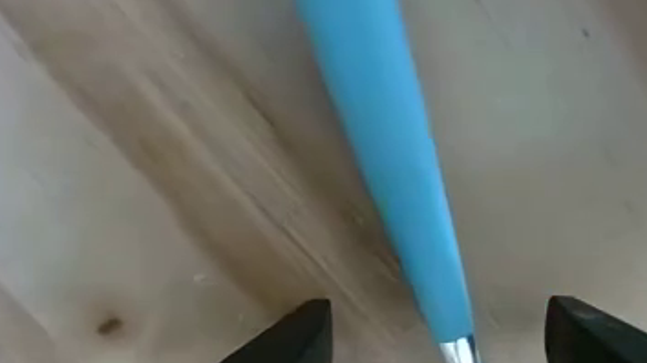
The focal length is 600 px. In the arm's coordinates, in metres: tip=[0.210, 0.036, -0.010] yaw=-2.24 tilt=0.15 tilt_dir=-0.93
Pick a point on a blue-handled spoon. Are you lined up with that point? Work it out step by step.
Blue-handled spoon: at (399, 217)
Going straight down, the gripper lands at: (452, 330)
Error right in the image: about -0.010 m
Error up in the image: about 0.023 m
Image right, in the arm's axes = (cos(yaw), sin(yaw)) = (cos(-2.24), sin(-2.24)) = (-0.620, -0.784)
Image up, in the arm's axes = (-sin(yaw), cos(yaw)) = (0.784, -0.620)
Move = error right * image right + error up * image up = -0.010 * (-0.620, -0.784) + 0.023 * (0.784, -0.620) = (0.024, -0.006) m
Target = tip + move = (0.210, 0.036) + (0.024, -0.006) = (0.234, 0.030) m
Length of the move = sqrt(0.024^2 + (-0.006)^2) = 0.025 m
Lined up (within 0.02 m)? 0.025 >= 0.02, so no
